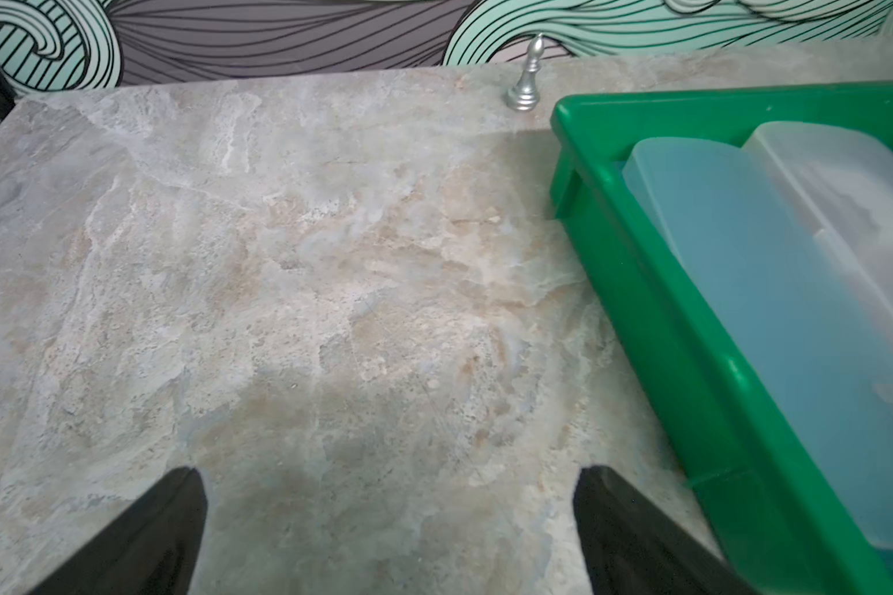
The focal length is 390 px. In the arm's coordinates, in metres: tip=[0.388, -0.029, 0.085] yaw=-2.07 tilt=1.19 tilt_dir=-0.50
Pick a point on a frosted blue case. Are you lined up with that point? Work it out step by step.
Frosted blue case: at (777, 296)
Where the gripper would land if it went straight down: (396, 536)
Gap right in the picture ≈ 0.188 m
Gap up in the picture ≈ 0.087 m
Picture right, in the arm's axes = (cos(yaw), sin(yaw)) = (cos(-2.07), sin(-2.07)) = (-0.479, -0.878)
Picture up, in the arm's axes = (-sin(yaw), cos(yaw)) = (0.878, -0.479)
Move = gap right × picture right + gap up × picture up = 0.188 × (-0.479, -0.878) + 0.087 × (0.878, -0.479) = (-0.014, -0.207) m
Goal = tip + move = (0.388, -0.029) + (-0.014, -0.207) = (0.374, -0.236) m
Length of the move = √((-0.014)² + (-0.207)²) = 0.207 m
Lined up (within 0.02 m)? 0.207 ≥ 0.02, so no
